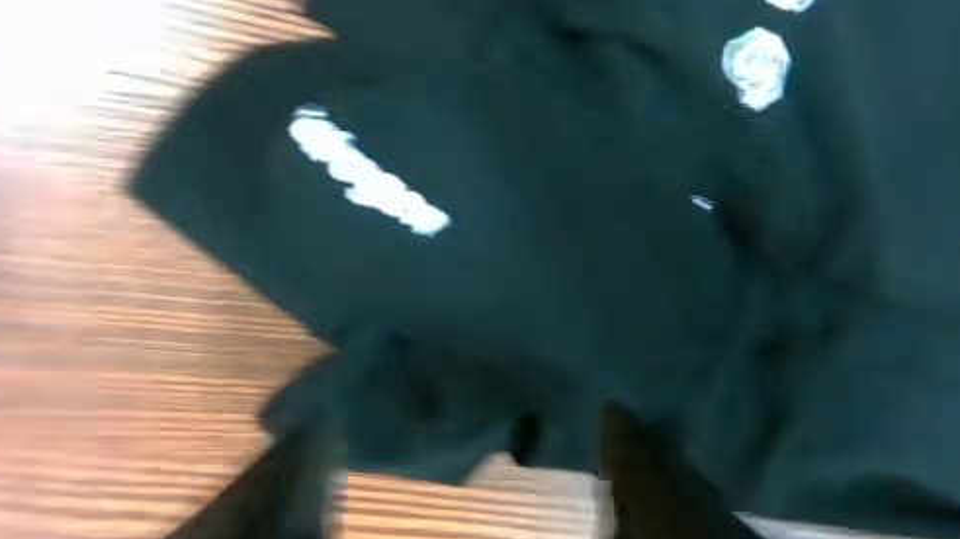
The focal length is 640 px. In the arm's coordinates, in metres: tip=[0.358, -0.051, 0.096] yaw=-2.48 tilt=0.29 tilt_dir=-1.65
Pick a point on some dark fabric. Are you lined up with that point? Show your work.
Dark fabric: at (835, 325)
Where the gripper would land: (407, 244)
Offset right in the picture ≈ 0.162 m
Offset up in the picture ≈ -0.044 m
Picture right, in the arm's axes = (cos(yaw), sin(yaw)) = (cos(-2.48), sin(-2.48)) = (-0.789, -0.614)
Picture up, in the arm's axes = (-sin(yaw), cos(yaw)) = (0.614, -0.789)
Move = offset right × picture right + offset up × picture up = 0.162 × (-0.789, -0.614) + (-0.044) × (0.614, -0.789) = (-0.155, -0.065) m
New position = tip + move = (0.358, -0.051) + (-0.155, -0.065) = (0.203, -0.116) m
Length of the move = √((-0.155)² + (-0.065)²) = 0.168 m
Lined up (within 0.02 m)? 0.168 ≥ 0.02, so no
